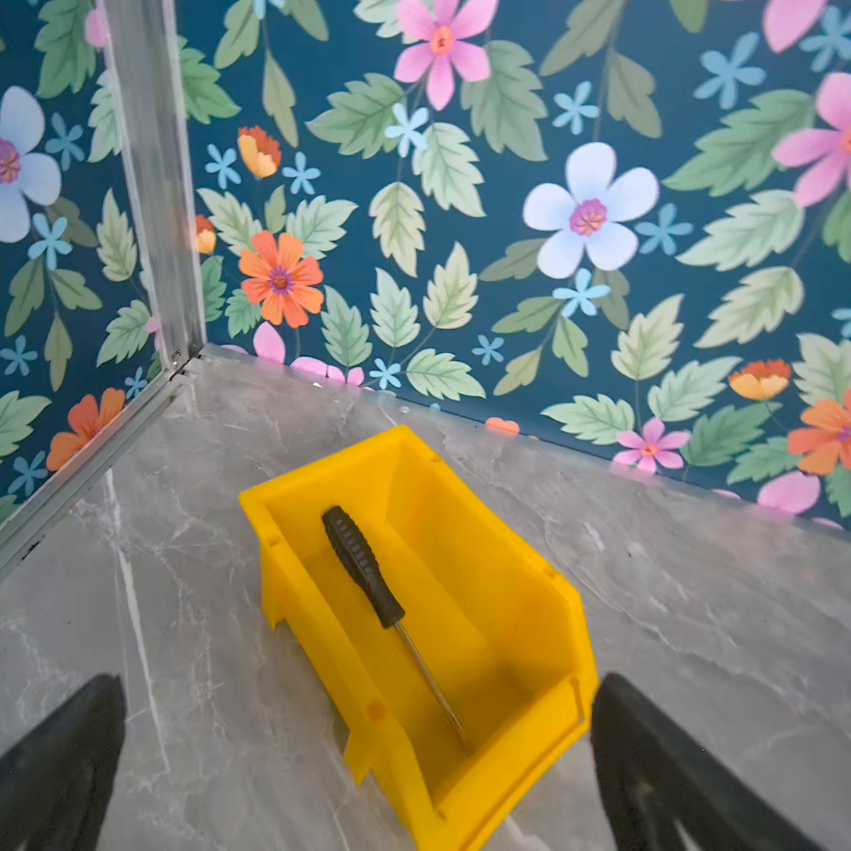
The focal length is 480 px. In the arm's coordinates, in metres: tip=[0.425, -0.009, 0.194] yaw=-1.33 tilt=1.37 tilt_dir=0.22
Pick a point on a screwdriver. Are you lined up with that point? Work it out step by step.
Screwdriver: pixel (389, 615)
Going straight down, the gripper lands: below the image
Error right in the image ~ 0.035 m
Error up in the image ~ 0.119 m
Image right, in the arm's axes = (cos(yaw), sin(yaw)) = (cos(-1.33), sin(-1.33)) = (0.238, -0.971)
Image up, in the arm's axes = (-sin(yaw), cos(yaw)) = (0.971, 0.238)
Move = error right * image right + error up * image up = 0.035 * (0.238, -0.971) + 0.119 * (0.971, 0.238) = (0.124, -0.006) m
New position = tip + move = (0.425, -0.009) + (0.124, -0.006) = (0.549, -0.015) m
Length of the move = sqrt(0.124**2 + (-0.006)**2) = 0.124 m
Lined up (within 0.02 m)? 0.124 >= 0.02, so no
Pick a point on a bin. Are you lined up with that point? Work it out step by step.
Bin: pixel (517, 590)
Going straight down, the gripper lands: below the image
Error right in the image ~ 0.104 m
Error up in the image ~ 0.117 m
Image right, in the arm's axes = (cos(yaw), sin(yaw)) = (cos(-1.33), sin(-1.33)) = (0.238, -0.971)
Image up, in the arm's axes = (-sin(yaw), cos(yaw)) = (0.971, 0.238)
Move = error right * image right + error up * image up = 0.104 * (0.238, -0.971) + 0.117 * (0.971, 0.238) = (0.138, -0.073) m
New position = tip + move = (0.425, -0.009) + (0.138, -0.073) = (0.563, -0.082) m
Length of the move = sqrt(0.138**2 + (-0.073)**2) = 0.156 m
Lined up (within 0.02 m)? 0.156 >= 0.02, so no
